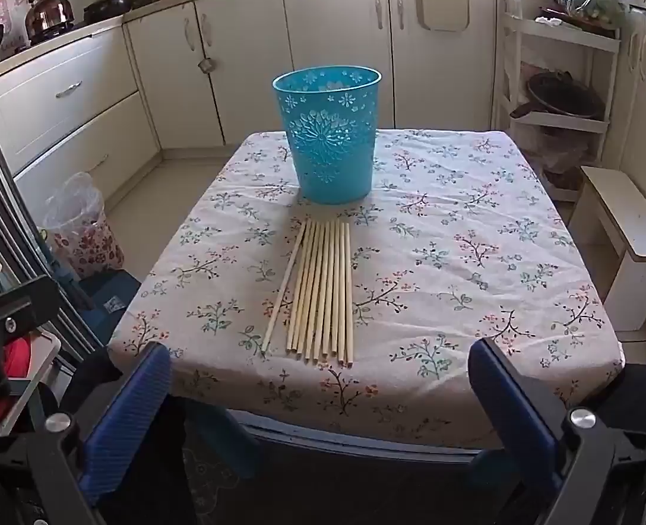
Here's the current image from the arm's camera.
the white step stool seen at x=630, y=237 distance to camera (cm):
58.2
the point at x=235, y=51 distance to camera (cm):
121.5
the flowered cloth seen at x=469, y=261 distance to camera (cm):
36.9
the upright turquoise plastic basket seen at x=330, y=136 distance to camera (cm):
40.3
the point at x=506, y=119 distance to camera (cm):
105.5
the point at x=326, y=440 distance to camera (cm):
67.0
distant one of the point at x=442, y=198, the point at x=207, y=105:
point at x=207, y=105
